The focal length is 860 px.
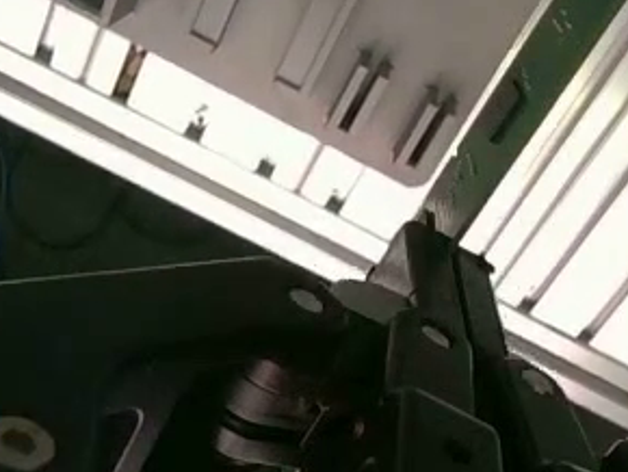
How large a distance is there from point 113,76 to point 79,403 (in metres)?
0.376

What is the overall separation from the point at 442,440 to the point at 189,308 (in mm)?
34

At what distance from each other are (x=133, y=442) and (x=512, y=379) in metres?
0.058

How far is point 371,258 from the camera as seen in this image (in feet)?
1.531

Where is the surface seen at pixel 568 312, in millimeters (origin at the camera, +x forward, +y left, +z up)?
(465, -141, -42)

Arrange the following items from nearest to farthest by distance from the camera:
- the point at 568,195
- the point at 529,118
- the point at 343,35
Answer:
the point at 529,118 < the point at 343,35 < the point at 568,195

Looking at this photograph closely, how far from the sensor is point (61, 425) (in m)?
0.079

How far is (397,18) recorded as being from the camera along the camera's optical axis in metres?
0.403

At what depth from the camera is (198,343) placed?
3.94 inches

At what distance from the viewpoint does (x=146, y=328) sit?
97mm

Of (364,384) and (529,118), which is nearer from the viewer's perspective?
(364,384)

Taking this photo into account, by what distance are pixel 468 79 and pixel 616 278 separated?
0.451 ft

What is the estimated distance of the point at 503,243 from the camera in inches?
17.86

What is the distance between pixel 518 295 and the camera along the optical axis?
0.464 meters

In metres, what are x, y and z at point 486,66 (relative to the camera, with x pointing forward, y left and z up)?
(0.408, -0.081, 0.079)

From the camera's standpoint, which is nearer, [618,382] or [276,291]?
[276,291]

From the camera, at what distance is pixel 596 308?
46.3cm

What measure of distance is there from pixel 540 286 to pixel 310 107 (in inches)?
6.25

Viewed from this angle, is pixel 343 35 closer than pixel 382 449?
No

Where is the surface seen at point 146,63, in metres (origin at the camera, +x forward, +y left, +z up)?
(0.434, 0.080, 0.082)

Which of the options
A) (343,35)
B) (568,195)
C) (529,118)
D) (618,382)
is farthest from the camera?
(618,382)

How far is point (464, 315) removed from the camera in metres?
0.142

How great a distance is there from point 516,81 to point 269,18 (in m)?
0.250
